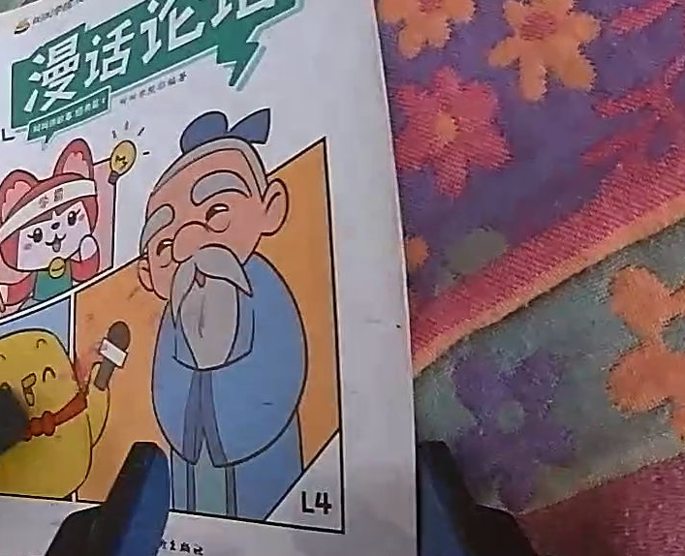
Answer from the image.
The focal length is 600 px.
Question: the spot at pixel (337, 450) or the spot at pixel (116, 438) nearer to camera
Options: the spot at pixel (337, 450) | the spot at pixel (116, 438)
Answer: the spot at pixel (337, 450)

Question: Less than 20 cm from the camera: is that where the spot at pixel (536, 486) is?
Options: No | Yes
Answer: Yes

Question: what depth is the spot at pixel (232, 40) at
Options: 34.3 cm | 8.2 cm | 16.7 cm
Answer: 16.7 cm

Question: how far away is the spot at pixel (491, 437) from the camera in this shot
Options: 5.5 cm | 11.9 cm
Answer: 11.9 cm

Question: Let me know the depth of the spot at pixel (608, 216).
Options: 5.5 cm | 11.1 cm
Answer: 11.1 cm

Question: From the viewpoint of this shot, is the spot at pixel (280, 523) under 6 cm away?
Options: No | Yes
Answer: No

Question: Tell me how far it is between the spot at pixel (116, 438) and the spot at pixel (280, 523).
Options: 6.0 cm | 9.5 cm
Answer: 6.0 cm

